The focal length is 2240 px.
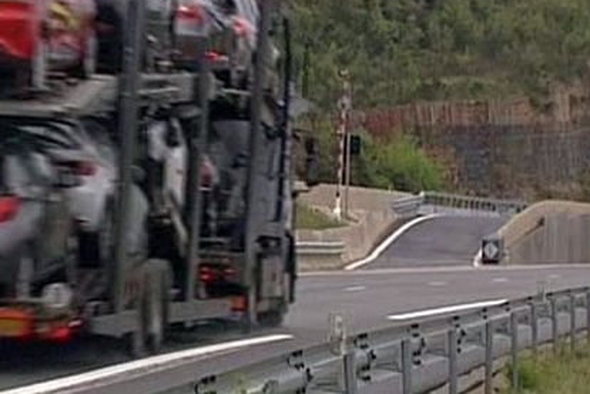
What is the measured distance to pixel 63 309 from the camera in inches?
723

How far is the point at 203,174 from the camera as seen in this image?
2264 cm

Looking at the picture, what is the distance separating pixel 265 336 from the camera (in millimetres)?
25295

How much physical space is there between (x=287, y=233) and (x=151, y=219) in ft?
19.6

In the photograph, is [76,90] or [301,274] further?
[301,274]

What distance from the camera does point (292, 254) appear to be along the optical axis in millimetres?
27530

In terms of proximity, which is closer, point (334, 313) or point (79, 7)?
point (79, 7)

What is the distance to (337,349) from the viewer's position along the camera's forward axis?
1374 centimetres

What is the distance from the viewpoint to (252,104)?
24128 mm

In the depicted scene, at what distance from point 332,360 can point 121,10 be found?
7.77 metres

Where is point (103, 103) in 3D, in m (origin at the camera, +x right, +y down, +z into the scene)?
(-1.66, -0.81, 19.35)

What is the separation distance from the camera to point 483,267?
68.7m

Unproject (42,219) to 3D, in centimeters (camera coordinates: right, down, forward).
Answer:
(-204, 18, 1810)

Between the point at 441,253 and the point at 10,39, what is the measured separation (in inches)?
2424

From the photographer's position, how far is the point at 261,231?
25172mm

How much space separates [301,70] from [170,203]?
22.6 ft

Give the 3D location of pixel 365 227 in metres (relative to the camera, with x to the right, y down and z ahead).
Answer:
(2.45, 1.07, 77.87)

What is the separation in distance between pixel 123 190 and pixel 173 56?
2471 millimetres

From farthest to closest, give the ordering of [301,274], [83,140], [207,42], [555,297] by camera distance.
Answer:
[301,274], [555,297], [207,42], [83,140]

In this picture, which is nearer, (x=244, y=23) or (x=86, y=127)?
(x=86, y=127)

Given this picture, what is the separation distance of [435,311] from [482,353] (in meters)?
17.2

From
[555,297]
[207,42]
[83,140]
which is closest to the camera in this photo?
[83,140]

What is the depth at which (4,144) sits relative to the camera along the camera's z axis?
18.3 meters
